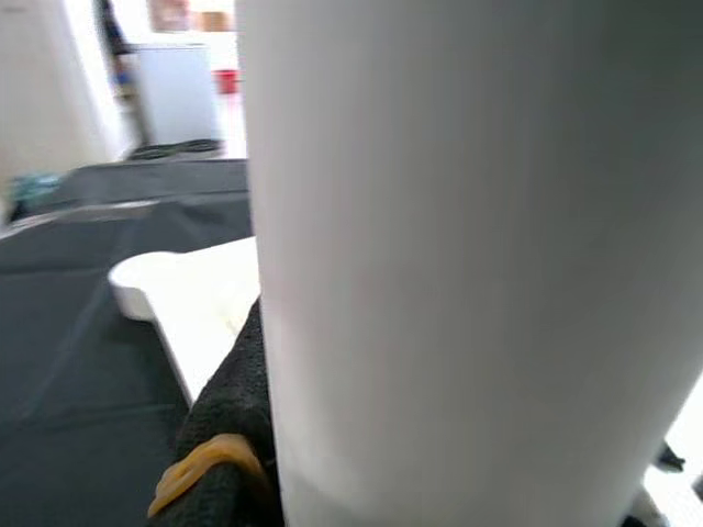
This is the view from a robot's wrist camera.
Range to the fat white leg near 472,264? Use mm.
47 mm
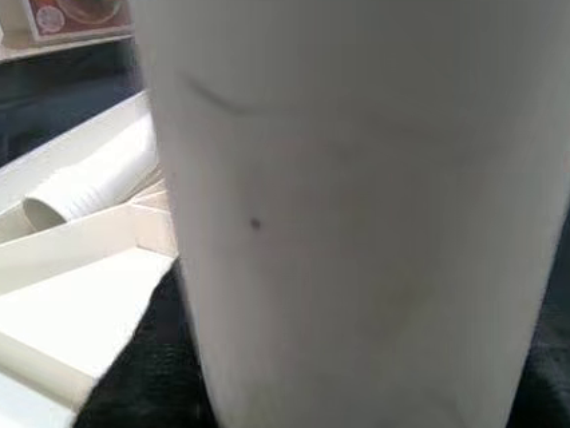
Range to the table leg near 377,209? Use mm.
52 mm
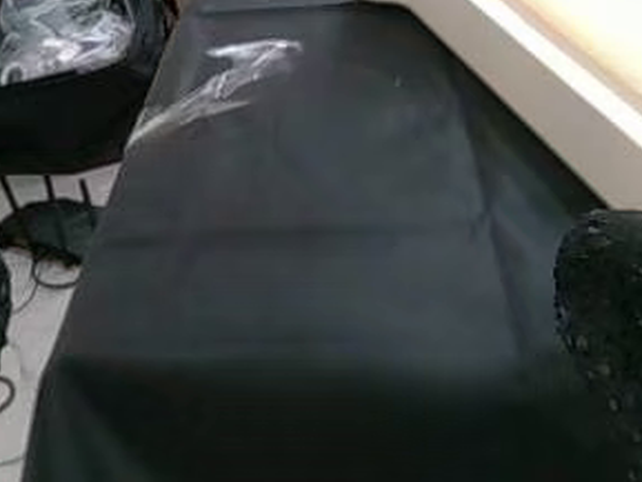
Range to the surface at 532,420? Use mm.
293 mm
